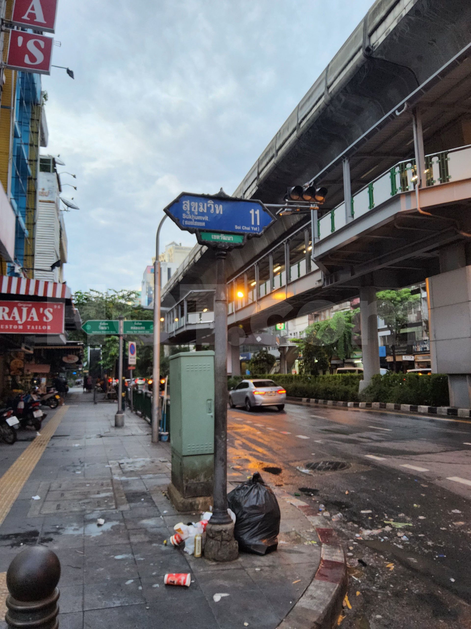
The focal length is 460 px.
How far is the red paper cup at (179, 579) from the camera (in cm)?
352.5
